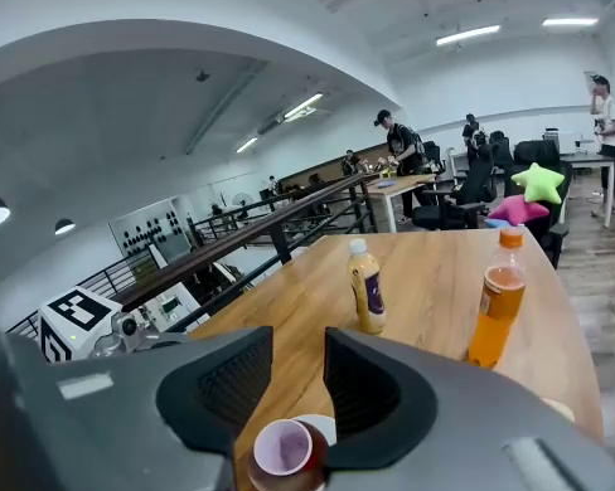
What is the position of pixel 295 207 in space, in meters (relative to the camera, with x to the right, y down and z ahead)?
(-0.072, -0.235, 1.144)

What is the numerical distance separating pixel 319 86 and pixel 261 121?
2.08 m

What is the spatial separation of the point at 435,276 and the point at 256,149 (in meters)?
6.44

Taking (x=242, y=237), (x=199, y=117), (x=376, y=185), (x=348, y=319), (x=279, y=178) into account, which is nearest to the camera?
(x=348, y=319)

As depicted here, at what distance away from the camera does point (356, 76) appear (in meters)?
1.96

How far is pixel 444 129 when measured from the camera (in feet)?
12.38

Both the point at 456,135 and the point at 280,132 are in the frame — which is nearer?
the point at 456,135

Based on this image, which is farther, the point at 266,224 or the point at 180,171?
the point at 180,171

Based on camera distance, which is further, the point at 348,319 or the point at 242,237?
the point at 242,237

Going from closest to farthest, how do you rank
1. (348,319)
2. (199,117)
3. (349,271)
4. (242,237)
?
1. (349,271)
2. (348,319)
3. (242,237)
4. (199,117)

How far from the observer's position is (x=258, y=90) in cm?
337.8

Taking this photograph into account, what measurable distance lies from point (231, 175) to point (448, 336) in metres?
6.47

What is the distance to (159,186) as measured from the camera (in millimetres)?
4517

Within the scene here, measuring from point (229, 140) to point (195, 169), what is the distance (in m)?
1.44

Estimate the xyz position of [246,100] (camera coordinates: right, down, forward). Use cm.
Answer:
(-138.4, -337.5, 362.0)

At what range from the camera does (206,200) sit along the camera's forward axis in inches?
210.48

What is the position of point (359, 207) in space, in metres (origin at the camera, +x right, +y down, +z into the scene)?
(0.588, -0.428, 2.082)

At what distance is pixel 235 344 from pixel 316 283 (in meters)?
0.62

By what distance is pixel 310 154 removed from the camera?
223.42 inches

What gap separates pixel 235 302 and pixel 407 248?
0.72m

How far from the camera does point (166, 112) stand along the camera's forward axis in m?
2.76

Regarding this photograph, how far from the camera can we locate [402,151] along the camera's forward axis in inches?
95.68

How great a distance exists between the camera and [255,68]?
255.4 centimetres
